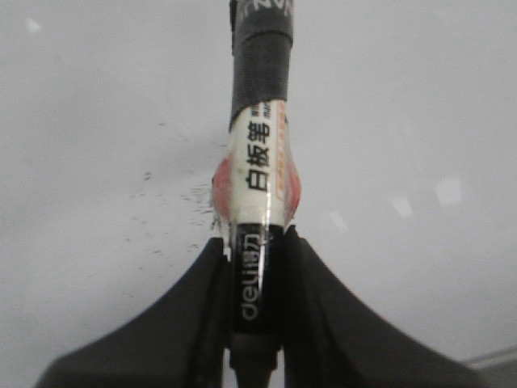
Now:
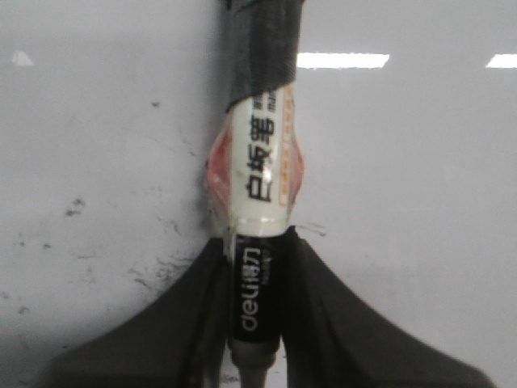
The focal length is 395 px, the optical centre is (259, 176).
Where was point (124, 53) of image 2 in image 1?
[143, 107]
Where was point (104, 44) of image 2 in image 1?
[133, 106]
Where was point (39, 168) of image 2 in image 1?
[126, 164]
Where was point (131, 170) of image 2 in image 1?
[164, 154]
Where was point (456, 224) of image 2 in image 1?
[324, 134]
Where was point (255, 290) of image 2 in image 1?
moved
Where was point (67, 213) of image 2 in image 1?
[144, 179]
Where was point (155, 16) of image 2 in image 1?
[150, 88]
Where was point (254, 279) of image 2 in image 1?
moved
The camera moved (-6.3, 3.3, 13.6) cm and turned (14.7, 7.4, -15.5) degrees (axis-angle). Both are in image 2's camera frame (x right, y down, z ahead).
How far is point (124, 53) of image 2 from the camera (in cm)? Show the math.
Same point in image 1: (143, 107)
Lens distortion: small
With the camera's turn undone = (143, 107) rotated by (-14.7, -7.4, 15.5) degrees = (99, 171)
Parallax in y = 171 - 53 = 118 px
Pixels from centre = 171 - 176 = -5 px
Depth = (focal length * move down - pixels from centre * move ahead) / parallax = (395 * 3.3 - (-5) * 13.6) / 118 = (1303.5 - (-68)) / 118 = 1371.5 / 118 = 11.6 cm
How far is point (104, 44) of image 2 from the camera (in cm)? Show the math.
Same point in image 1: (133, 106)
Lens distortion: small
With the camera's turn undone = (133, 106) rotated by (-14.7, -7.4, 15.5) degrees = (89, 167)
Parallax in y = 167 - 44 = 123 px
Pixels from centre = 167 - 176 = -9 px
Depth = (focal length * move down - pixels from centre * move ahead) / parallax = (395 * 3.3 - (-9) * 13.6) / 123 = (1303.5 - (-122.4)) / 123 = 1425.9 / 123 = 11.6 cm
